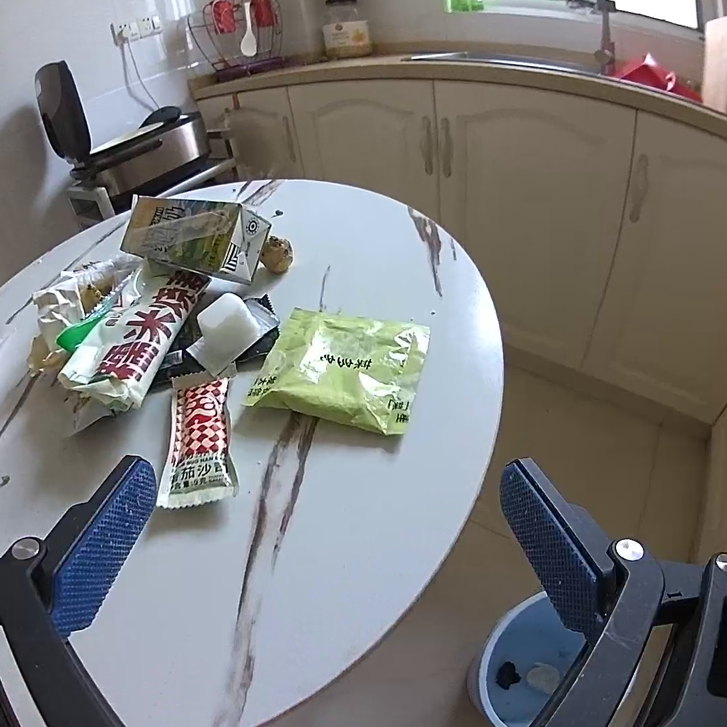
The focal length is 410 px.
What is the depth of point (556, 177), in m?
0.700
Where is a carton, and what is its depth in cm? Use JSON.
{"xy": [194, 238], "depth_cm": 26.1}
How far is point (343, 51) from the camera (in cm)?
117.1
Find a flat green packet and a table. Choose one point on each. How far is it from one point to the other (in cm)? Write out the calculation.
Flat green packet: pixel (341, 373), depth ~ 20.4 cm
Table: pixel (329, 615), depth ~ 12.3 cm
Difference across the image ~ 8.2 cm
Depth difference = 20.4 - 12.3 = 8.1 cm
Straight-line distance = sqrt(difference across the image**2 + depth difference**2) = sqrt(8.2**2 + 8.1**2) = 11.5 cm
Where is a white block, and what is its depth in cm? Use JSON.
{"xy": [224, 325], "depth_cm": 22.1}
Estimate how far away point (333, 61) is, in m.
1.070
